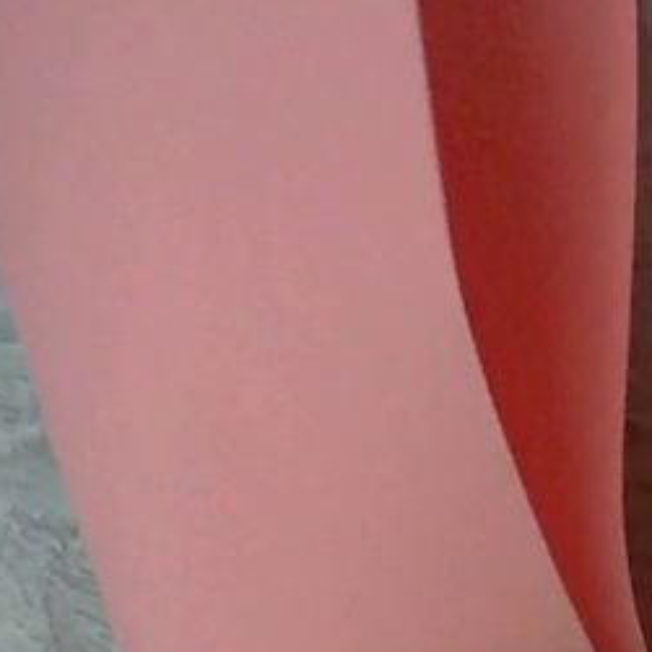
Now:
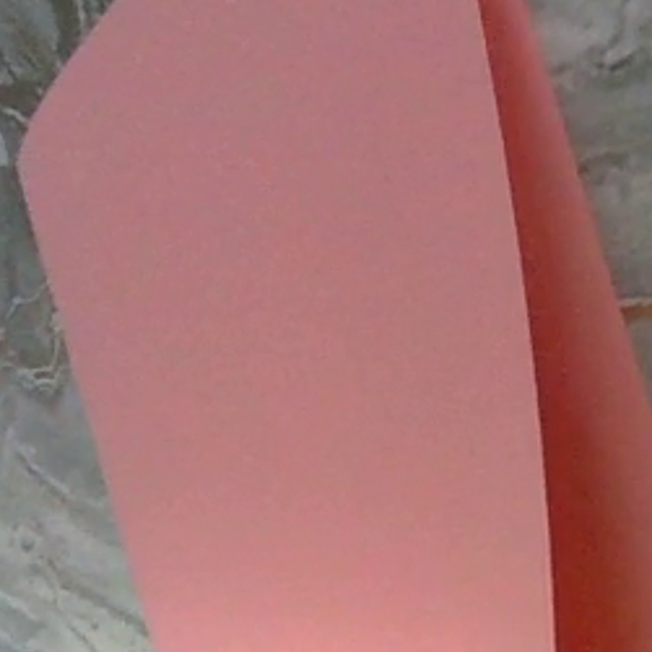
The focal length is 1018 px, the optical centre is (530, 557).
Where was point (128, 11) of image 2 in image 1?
out of view
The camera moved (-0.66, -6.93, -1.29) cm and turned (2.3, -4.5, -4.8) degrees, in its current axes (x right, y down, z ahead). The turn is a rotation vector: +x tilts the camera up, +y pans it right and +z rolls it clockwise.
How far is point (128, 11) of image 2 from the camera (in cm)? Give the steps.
Same point in image 1: out of view, so can't triangulate
Estimated depth ≈ 12.0 cm
